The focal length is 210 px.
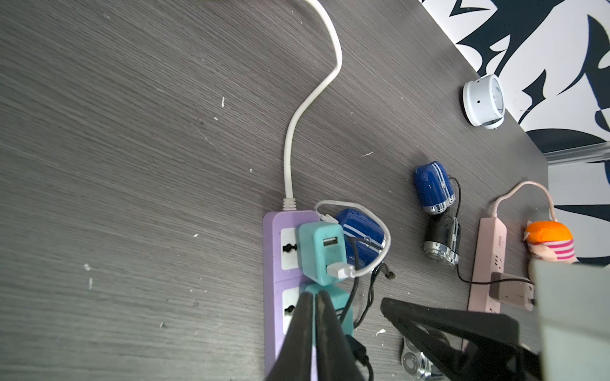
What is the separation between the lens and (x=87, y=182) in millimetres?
153

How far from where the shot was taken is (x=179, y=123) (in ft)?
0.611

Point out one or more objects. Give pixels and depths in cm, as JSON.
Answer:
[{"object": "black shaver", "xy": [442, 240], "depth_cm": 30.5}]

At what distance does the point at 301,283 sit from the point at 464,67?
1.811 feet

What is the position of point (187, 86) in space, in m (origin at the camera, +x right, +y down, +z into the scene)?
(-0.112, -0.083, 0.193)

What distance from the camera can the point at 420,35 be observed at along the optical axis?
40.0 centimetres

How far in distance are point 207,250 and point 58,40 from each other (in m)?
0.182

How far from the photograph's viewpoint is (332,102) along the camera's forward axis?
275mm

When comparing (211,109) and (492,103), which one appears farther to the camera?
(492,103)

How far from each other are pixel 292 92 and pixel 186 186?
0.147 meters

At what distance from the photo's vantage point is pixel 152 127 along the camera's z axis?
17.6cm

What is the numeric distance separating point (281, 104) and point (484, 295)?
1.382 feet

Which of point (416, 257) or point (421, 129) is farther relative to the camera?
point (421, 129)

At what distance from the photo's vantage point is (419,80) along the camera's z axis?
37.9 cm

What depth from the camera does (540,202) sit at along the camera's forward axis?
1.902ft

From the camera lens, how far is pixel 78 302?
0.472 feet

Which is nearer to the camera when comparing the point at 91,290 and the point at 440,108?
the point at 91,290

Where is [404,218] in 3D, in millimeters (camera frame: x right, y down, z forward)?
(137, 48, 312)
